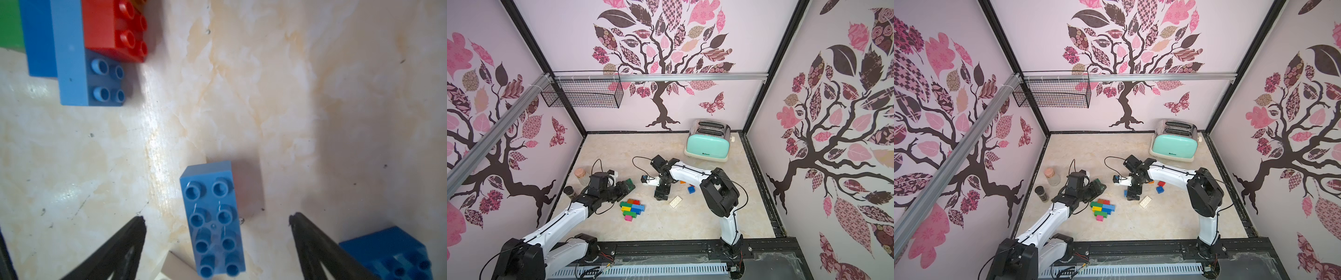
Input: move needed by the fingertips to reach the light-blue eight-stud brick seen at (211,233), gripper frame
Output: 0.5 centimetres left, 0.5 centimetres down, 0.1 centimetres back
